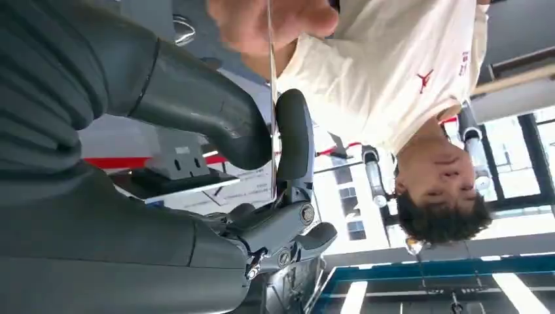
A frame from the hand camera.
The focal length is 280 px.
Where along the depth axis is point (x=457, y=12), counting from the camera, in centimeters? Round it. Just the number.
59
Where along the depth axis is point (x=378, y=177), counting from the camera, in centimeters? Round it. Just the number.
193
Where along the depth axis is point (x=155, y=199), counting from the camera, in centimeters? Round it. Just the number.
105
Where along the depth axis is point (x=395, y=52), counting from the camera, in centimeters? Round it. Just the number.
59
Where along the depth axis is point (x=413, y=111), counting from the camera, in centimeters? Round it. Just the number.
65
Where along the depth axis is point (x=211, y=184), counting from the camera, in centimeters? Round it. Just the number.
128
